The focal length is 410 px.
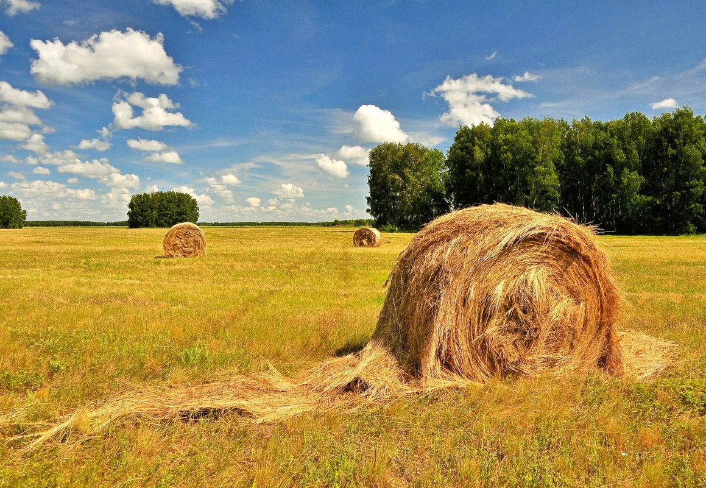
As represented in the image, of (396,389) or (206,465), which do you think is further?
(396,389)

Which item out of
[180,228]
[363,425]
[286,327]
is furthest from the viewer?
[180,228]

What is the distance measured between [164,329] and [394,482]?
15.5 feet

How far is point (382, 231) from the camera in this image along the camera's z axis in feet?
214

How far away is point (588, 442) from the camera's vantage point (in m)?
3.55

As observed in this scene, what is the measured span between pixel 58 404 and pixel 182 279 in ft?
33.0

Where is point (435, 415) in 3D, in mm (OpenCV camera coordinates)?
(809, 1672, 4047)

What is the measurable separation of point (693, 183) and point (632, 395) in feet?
172

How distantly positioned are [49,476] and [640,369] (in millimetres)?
6142

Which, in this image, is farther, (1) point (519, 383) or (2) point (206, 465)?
(1) point (519, 383)

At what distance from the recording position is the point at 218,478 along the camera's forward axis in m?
3.00

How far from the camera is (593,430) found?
3.72 metres

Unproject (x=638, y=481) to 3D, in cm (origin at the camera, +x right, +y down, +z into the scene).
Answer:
(212, 176, 308)

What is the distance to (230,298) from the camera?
986cm

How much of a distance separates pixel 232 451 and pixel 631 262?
18659 mm

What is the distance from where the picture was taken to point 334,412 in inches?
160

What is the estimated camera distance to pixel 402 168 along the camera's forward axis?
68125 mm

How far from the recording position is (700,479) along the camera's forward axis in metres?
3.05

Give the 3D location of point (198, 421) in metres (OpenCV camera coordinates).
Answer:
(-1.47, 1.69, 3.95)

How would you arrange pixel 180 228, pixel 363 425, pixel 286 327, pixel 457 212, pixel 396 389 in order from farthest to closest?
1. pixel 180 228
2. pixel 286 327
3. pixel 457 212
4. pixel 396 389
5. pixel 363 425

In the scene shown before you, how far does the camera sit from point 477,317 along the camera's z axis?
5109 mm

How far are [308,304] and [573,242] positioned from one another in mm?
5693

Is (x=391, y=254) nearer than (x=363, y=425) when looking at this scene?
No
